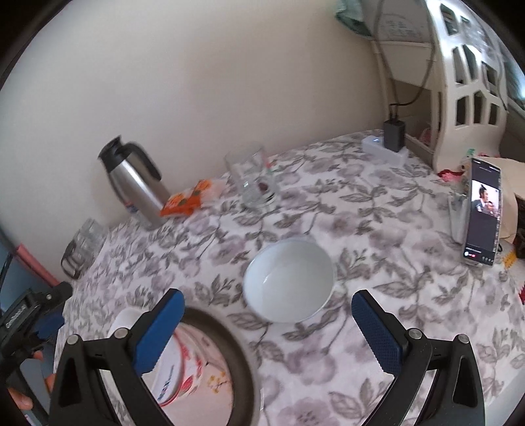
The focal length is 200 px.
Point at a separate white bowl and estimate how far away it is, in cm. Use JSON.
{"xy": [288, 280], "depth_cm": 26.5}
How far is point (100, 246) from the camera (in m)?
0.55
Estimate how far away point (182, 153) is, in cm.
52.5
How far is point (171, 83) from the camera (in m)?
0.38
